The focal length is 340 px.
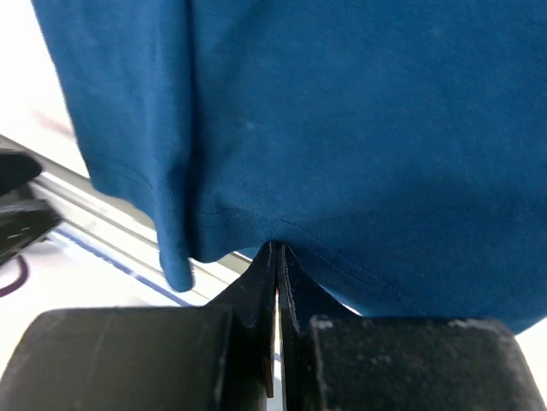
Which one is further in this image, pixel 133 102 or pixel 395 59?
pixel 133 102

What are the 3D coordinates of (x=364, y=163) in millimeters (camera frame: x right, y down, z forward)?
(26, -15, 103)

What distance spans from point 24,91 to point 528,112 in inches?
8.63

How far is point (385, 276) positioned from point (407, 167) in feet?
0.148

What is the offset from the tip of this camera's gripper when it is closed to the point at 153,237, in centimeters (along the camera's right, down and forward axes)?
(-7.5, -0.2, 5.3)

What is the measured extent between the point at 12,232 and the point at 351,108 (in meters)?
0.135

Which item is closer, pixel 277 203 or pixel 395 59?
pixel 395 59

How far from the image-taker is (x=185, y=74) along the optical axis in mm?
110

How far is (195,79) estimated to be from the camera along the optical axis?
4.39 inches

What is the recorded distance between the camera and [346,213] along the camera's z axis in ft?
0.376

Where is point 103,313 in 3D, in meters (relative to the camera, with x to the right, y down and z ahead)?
(-0.018, 0.010, 0.034)

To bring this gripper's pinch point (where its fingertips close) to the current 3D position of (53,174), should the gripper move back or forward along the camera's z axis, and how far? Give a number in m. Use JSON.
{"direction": "forward", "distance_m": 0.065}

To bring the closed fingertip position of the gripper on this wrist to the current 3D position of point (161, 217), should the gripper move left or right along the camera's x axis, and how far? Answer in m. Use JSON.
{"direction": "left", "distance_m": 0.050}

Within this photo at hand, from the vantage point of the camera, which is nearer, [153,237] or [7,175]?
[7,175]

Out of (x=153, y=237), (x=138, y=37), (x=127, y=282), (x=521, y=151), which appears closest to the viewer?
(x=521, y=151)

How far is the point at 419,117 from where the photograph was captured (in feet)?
0.294

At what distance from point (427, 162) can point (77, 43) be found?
5.29 inches

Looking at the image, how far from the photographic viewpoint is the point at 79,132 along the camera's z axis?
0.525 ft

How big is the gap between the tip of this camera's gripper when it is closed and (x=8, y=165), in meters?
0.130

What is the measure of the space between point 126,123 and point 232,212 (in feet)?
0.194

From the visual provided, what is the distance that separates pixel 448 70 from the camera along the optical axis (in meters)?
0.081

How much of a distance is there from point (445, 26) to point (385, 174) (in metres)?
0.041

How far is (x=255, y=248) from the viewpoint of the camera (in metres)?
0.145

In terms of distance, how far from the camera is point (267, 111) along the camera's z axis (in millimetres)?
107

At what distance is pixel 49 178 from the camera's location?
0.219 meters

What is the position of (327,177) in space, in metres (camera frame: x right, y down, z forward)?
(0.016, -0.011, 0.111)

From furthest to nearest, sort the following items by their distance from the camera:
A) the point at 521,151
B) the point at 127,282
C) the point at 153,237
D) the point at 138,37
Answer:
the point at 127,282 → the point at 153,237 → the point at 138,37 → the point at 521,151
